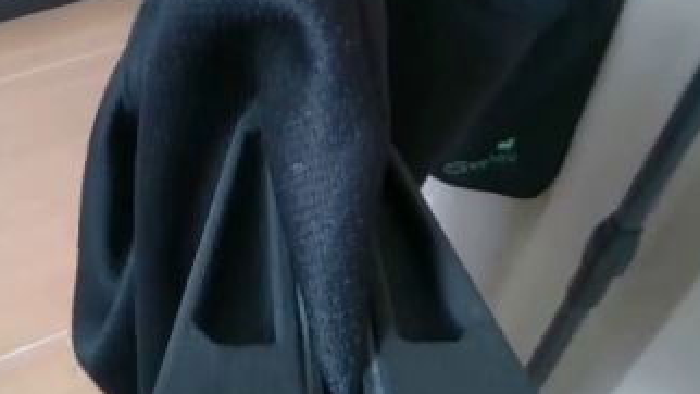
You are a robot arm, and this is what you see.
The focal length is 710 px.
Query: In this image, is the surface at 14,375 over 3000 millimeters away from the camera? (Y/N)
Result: N
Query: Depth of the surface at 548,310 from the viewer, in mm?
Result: I'd estimate 1003 millimeters.
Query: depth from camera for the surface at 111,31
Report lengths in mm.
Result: Depth: 1901 millimeters.
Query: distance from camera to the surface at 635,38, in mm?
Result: Roughly 703 millimeters from the viewpoint.
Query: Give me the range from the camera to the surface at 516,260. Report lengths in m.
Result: It's 0.974 meters away.
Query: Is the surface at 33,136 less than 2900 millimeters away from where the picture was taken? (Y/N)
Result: Y
